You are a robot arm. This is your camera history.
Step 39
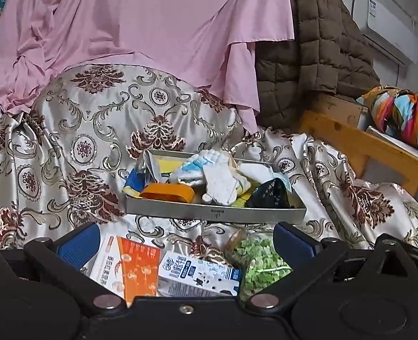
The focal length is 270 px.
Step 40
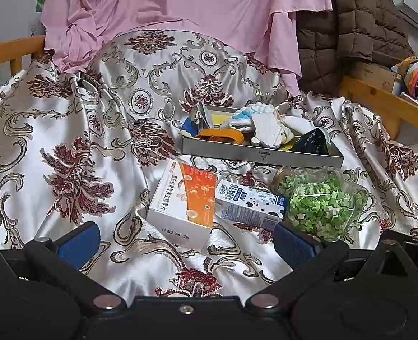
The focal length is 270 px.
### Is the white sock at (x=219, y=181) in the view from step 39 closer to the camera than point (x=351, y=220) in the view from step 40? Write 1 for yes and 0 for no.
0

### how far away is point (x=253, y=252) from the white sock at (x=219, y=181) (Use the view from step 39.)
17 cm.

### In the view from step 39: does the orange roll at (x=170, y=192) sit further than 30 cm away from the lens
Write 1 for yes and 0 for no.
1

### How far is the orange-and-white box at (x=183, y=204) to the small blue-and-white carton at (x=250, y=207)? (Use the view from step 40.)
11 cm.

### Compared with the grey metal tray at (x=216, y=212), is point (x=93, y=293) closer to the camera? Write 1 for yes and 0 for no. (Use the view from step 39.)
1

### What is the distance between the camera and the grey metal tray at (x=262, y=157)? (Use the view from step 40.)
54 cm.

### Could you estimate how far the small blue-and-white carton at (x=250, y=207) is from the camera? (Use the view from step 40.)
39 cm.

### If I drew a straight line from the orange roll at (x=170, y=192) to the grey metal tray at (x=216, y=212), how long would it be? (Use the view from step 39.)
9 cm.

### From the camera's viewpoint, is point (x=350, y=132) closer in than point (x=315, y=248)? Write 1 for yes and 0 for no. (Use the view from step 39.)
0

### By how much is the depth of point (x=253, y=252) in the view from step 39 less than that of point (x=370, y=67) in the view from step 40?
41 cm.

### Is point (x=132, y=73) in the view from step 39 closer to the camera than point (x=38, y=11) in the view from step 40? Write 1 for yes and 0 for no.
1

